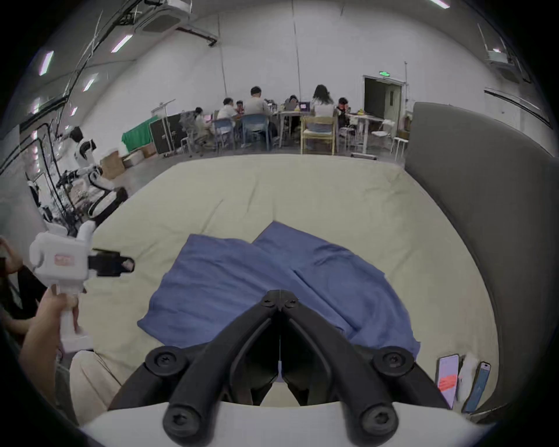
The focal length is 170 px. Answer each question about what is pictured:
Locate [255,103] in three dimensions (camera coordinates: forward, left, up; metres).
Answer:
(2.399, 0.419, 2.114)

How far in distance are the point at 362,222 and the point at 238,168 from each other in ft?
2.70

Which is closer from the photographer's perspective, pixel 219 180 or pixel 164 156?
pixel 219 180

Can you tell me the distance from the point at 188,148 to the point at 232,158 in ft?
14.82

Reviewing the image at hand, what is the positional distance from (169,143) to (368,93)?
22.429ft

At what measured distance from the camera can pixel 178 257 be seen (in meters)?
0.46

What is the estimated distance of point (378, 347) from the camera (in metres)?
0.24

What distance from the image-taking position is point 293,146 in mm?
3375

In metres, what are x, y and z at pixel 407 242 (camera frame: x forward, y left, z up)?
(0.442, -0.423, -0.061)

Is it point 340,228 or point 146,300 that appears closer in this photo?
point 146,300

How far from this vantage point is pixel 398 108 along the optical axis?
12.912 ft

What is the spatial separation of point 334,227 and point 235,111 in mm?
3504

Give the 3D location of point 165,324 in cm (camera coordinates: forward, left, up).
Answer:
(29.1, 27.6, -24.5)

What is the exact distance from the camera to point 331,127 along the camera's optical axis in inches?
90.31

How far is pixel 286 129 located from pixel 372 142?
94.16 inches

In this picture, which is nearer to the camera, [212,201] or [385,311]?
[385,311]

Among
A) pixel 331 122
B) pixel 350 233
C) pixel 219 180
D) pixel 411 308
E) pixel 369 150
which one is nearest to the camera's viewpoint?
pixel 411 308

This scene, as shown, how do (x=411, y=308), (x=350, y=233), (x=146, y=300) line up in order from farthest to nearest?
(x=350, y=233) → (x=146, y=300) → (x=411, y=308)

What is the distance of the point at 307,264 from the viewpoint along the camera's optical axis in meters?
0.42

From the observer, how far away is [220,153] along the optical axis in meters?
3.47

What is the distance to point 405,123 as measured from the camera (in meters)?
3.87

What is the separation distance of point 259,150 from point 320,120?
5.098 ft

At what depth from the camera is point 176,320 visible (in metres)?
0.30
